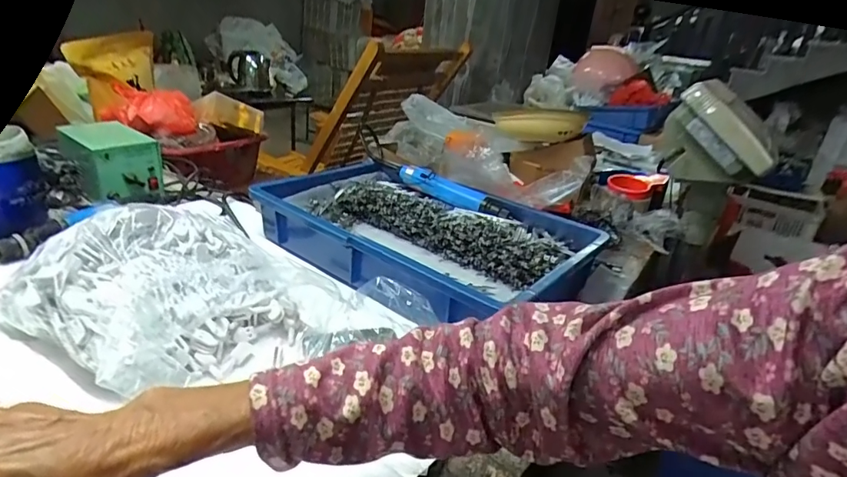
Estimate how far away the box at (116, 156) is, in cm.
79.1
